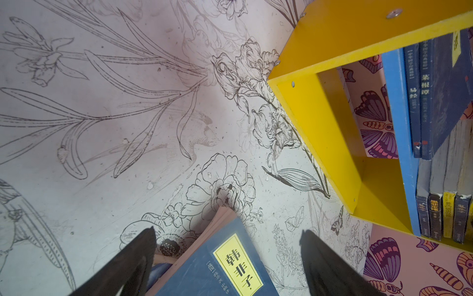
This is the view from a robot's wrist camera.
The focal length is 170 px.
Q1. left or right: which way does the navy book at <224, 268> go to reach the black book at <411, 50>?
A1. right

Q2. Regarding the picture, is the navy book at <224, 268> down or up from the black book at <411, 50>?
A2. down

